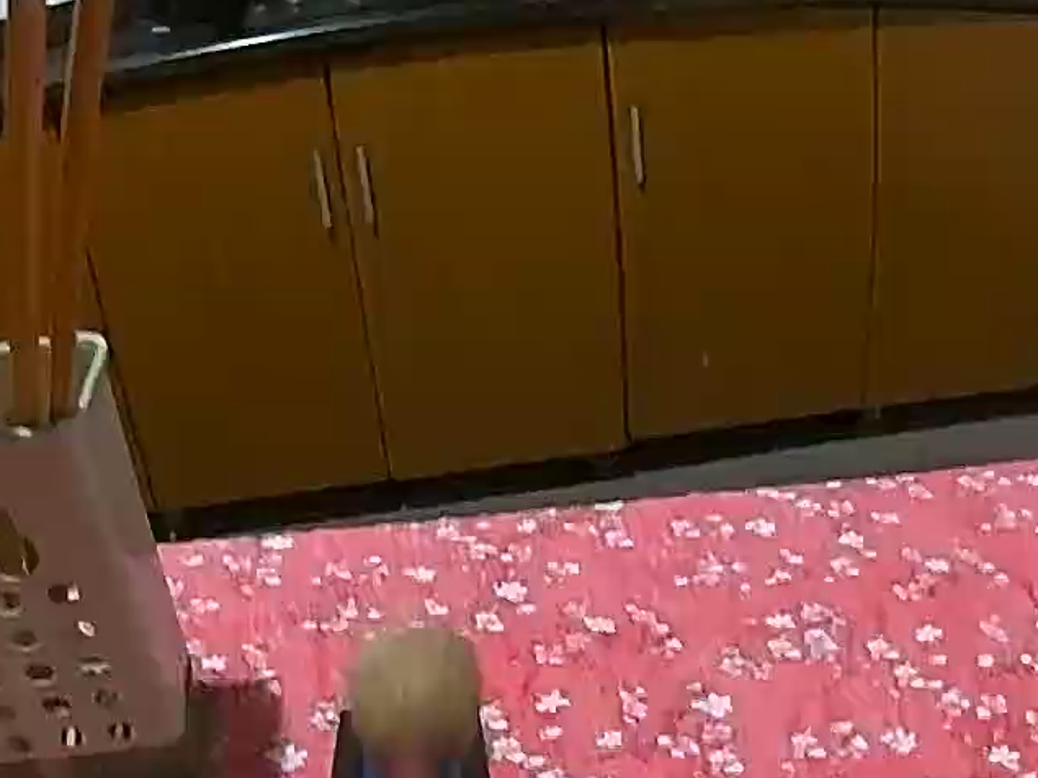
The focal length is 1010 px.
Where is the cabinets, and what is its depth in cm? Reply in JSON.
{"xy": [496, 277], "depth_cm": 143.1}
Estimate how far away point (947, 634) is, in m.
0.338
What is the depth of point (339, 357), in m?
1.484
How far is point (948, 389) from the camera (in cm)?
155.5
